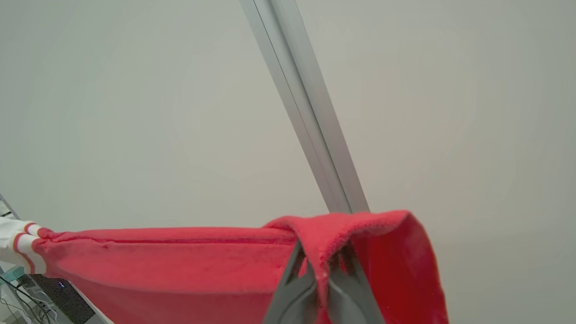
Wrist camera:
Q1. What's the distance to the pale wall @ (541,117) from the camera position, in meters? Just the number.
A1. 0.294

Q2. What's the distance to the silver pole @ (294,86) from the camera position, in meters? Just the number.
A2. 0.400

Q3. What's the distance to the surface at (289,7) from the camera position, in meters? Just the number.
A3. 0.373

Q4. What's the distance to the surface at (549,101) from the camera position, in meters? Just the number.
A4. 0.287

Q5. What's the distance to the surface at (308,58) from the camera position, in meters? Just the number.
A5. 0.383

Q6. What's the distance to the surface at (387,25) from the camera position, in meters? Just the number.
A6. 0.331

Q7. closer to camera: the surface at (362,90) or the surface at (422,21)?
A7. surface at (422,21)

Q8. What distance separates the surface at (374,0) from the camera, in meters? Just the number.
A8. 0.331

